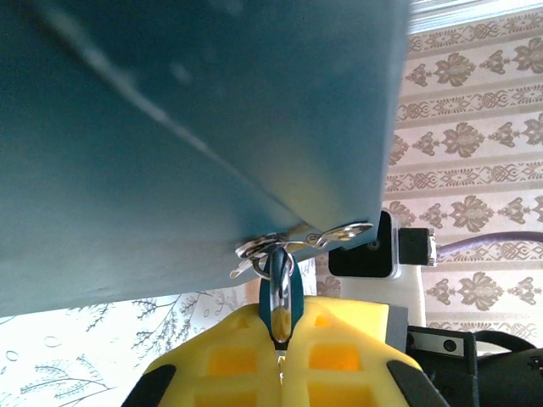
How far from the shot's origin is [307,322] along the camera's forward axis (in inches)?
3.18

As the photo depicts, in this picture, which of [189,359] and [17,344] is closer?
[189,359]

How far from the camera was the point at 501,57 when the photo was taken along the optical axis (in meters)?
0.618

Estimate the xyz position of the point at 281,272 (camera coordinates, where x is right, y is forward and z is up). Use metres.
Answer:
(0.002, 0.082, -0.017)

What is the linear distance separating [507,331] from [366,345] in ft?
2.194

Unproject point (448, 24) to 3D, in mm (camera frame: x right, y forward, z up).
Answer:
(344, 646, 356)

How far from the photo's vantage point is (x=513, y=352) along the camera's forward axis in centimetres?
20.5

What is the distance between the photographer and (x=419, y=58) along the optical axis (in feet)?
2.167

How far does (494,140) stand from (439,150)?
96 mm

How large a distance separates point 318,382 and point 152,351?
5.09 inches

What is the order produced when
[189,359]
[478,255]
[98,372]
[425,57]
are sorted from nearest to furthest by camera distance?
[189,359] < [98,372] < [478,255] < [425,57]

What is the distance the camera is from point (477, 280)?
0.596 m

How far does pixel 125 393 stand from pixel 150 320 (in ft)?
0.104

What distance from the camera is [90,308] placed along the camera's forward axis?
0.419ft

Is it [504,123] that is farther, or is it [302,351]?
[504,123]

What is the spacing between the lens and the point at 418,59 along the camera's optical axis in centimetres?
66.0

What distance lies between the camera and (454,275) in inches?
23.87
